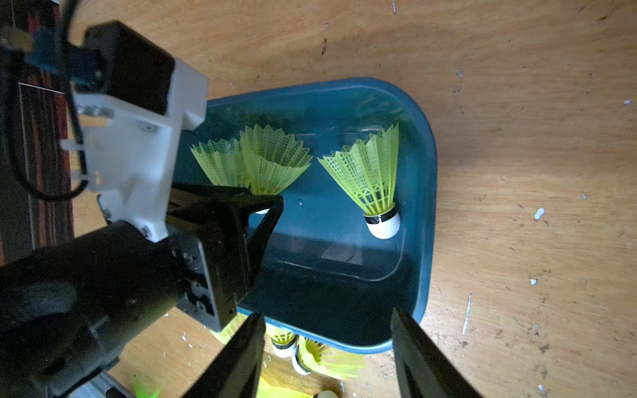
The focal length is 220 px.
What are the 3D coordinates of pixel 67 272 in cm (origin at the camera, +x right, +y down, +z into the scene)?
(-10.0, 2.8, 8.8)

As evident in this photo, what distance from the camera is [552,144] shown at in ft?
0.477

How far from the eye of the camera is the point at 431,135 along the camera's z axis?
120 mm

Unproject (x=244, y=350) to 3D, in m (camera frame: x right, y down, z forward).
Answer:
(-0.027, 0.050, 0.078)

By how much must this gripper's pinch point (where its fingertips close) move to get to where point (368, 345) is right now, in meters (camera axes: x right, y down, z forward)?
(0.030, 0.038, 0.048)

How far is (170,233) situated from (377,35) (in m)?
0.203

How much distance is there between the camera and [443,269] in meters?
0.178

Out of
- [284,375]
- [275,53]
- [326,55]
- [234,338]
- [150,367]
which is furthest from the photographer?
[150,367]

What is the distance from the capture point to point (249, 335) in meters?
0.083

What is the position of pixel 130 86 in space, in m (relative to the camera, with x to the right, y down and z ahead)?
(-0.087, -0.048, 0.102)

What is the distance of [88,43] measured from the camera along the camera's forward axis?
0.328 feet

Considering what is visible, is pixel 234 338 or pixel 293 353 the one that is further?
pixel 293 353

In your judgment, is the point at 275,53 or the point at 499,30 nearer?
the point at 499,30

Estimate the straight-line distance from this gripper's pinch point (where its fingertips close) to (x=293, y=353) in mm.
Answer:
161

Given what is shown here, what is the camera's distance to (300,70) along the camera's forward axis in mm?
218

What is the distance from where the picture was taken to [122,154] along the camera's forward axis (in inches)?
4.36

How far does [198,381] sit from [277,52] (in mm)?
249

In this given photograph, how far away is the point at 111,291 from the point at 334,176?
0.132 meters

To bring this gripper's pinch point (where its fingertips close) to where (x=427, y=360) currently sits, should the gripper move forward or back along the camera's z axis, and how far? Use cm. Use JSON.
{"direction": "back", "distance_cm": 3.5}

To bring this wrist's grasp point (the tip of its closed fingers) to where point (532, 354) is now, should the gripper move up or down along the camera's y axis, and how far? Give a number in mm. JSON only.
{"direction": "down", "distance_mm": 53}

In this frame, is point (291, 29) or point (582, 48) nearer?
point (582, 48)

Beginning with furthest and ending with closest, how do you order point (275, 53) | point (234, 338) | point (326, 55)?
point (275, 53) > point (326, 55) > point (234, 338)

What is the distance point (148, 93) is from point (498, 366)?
0.279 meters

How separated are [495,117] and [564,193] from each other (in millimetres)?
62

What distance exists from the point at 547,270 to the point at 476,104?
0.117 m

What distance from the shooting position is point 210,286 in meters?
0.117

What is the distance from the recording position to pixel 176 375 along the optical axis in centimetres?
34.7
